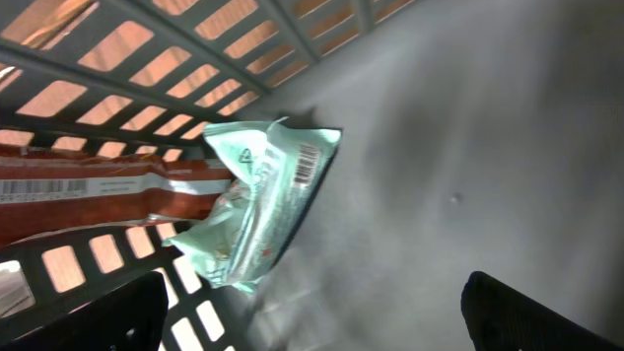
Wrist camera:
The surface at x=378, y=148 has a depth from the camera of 20.9 centimeters.
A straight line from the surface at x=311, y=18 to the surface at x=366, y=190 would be 11.1 centimeters long.
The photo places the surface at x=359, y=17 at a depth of 17.3 centimeters.
